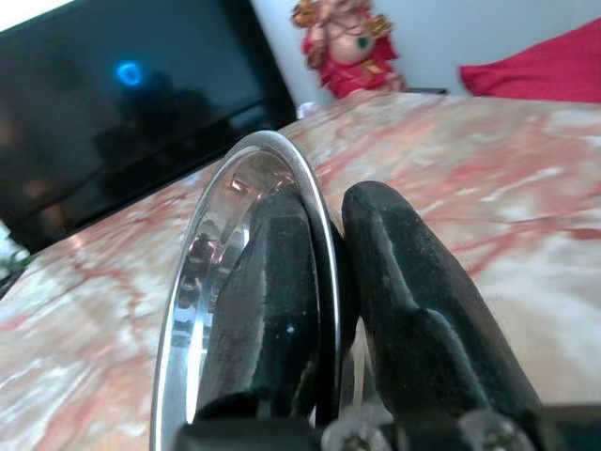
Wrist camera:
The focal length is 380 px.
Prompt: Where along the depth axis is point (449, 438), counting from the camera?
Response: Maybe 5.2 centimetres.

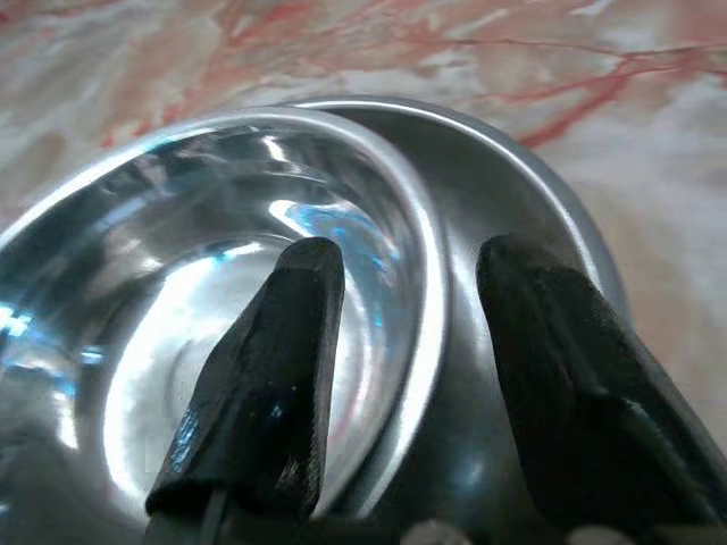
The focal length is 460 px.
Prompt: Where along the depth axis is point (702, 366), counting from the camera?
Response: Maybe 12.4 centimetres.

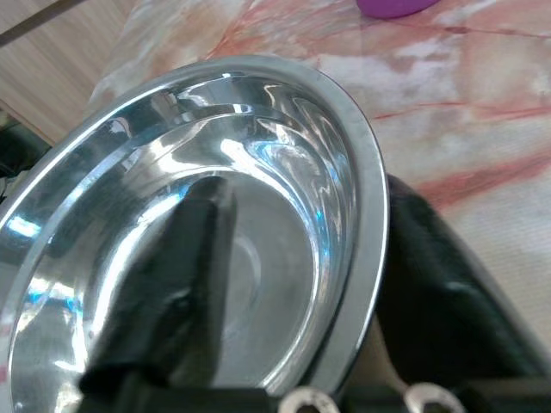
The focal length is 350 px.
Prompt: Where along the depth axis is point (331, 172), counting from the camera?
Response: Maybe 11.2 centimetres.

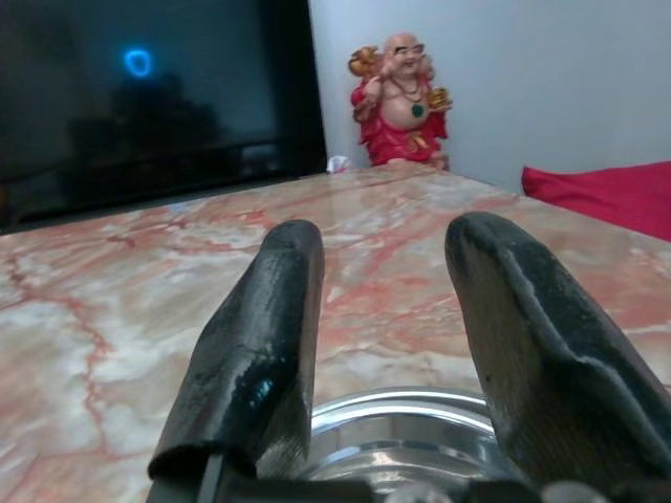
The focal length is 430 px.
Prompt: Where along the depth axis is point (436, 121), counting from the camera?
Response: Maybe 142.2 centimetres.

